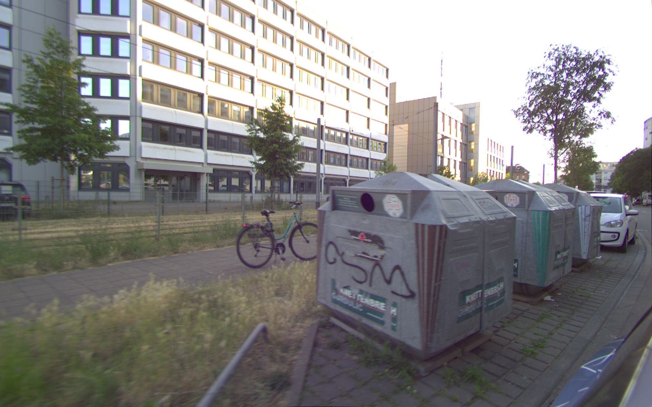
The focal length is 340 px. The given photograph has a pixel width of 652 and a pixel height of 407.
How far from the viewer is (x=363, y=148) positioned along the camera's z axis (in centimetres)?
5351

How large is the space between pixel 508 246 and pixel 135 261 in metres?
6.13

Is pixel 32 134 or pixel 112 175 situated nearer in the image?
pixel 32 134

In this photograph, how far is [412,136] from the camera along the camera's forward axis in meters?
73.9

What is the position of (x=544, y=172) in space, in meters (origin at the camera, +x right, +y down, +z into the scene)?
(36.90, -4.25, 55.69)

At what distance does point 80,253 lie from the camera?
6.68 m

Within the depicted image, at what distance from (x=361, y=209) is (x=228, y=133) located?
1309 inches

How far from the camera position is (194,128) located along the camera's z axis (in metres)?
31.5

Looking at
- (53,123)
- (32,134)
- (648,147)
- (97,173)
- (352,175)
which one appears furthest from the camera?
(648,147)

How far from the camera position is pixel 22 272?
16.5 ft

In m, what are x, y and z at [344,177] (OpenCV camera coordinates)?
(3.40, -3.17, 50.28)

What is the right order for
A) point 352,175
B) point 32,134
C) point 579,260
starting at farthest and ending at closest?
point 352,175 → point 32,134 → point 579,260

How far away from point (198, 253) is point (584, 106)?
489 inches

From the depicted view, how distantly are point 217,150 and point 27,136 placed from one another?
17551 millimetres

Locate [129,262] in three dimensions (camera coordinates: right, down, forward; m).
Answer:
(-3.42, 1.07, 6.02)

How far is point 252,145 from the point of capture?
26537 millimetres

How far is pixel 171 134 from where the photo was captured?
29.8 m

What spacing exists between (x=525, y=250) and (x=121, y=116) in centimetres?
3044

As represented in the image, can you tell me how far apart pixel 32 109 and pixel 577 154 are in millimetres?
32763

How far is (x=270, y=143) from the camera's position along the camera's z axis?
85.8 ft

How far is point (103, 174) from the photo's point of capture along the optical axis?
89.8ft

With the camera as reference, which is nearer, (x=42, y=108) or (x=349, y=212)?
(x=349, y=212)

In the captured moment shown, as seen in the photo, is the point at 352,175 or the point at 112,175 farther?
the point at 352,175
